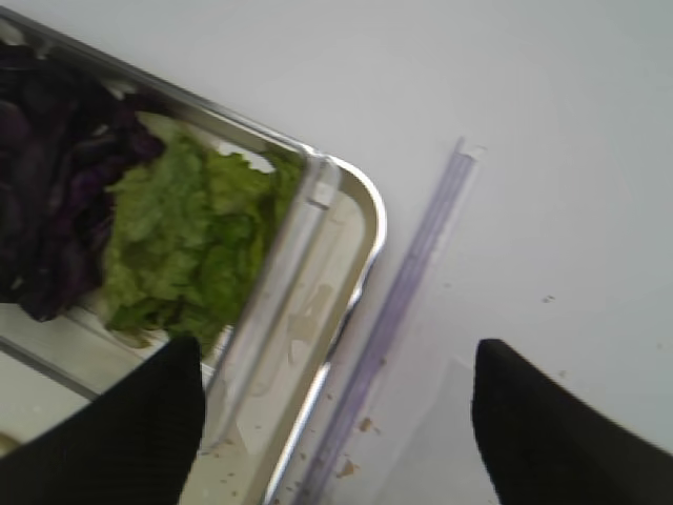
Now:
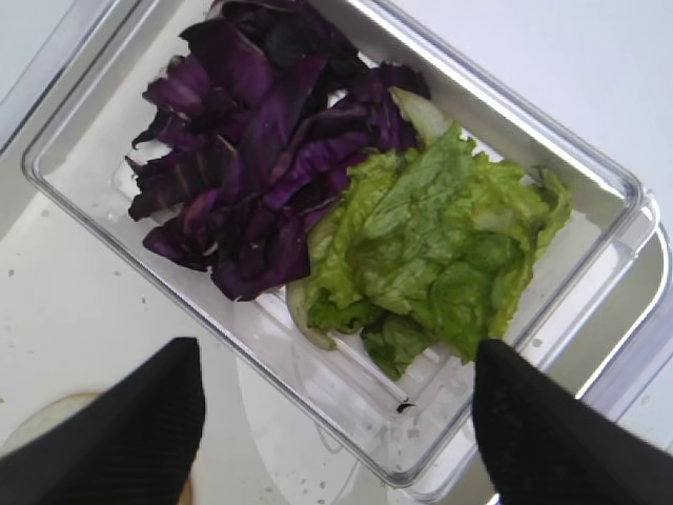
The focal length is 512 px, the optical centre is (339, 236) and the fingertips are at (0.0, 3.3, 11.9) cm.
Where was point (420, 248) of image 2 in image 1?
[176, 240]
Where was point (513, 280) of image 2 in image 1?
[255, 250]
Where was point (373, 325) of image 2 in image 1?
[174, 317]
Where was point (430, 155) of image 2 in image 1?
[165, 161]
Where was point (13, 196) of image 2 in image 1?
out of view
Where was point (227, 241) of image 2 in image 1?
[26, 272]
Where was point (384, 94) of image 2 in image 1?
[133, 119]
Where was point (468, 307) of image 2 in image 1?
[227, 281]
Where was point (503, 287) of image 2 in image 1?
[247, 258]
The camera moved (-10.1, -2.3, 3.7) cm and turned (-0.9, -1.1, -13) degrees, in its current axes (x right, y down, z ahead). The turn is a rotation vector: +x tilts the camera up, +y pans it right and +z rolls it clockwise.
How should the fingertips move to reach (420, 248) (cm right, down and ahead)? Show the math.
In image 1: (176, 240)
Lens distortion: small
With the camera's turn undone = (176, 240) rotated by (0.9, 1.1, 13) degrees = (191, 197)
Disparity in x = 191 - 420 = -229 px
Pixels from centre = 191 - 339 = -148 px
Depth = (focal length * move right - pixels from centre * move ahead) / disparity = (512 * (-10.1) - (-148) * 3.7) / (-229) = (-5171.2 - (-547.6)) / (-229) = -4623.6 / (-229) = 20.2 cm
Right of the camera = (x - centre x) * depth / focal length = (420 - 339) * 20.2 / 512 = 3.2 cm
Down from the camera = (y - centre y) * depth / focal length = (248 - 236) * 20.2 / 512 = 0.5 cm
From the fingertips = (right, down, depth) - fingertips = (3.2, 0.5, 20.2) - (0.0, 3.3, 11.9) = (3.2, -2.8, 8.3) cm
Between the fingers? no
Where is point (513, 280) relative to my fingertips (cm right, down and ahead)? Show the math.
In image 1: (255, 250)
Lens distortion: small
With the camera's turn undone = (255, 250) rotated by (0.9, 1.1, 13) degrees = (265, 224)
Disparity in x = 265 - 513 = -248 px
Pixels from centre = 265 - 339 = -74 px
Depth = (focal length * move right - pixels from centre * move ahead) / disparity = (512 * (-10.1) - (-74) * 3.7) / (-248) = (-5171.2 - (-273.8)) / (-248) = -4897.4 / (-248) = 19.7 cm
Right of the camera = (x - centre x) * depth / focal length = (513 - 339) * 19.7 / 512 = 6.7 cm
Down from the camera = (y - centre y) * depth / focal length = (280 - 236) * 19.7 / 512 = 1.7 cm
From the fingertips = (right, down, depth) - fingertips = (6.7, 1.7, 19.7) - (0.0, 3.3, 11.9) = (6.7, -1.6, 7.8) cm
Between the fingers? no
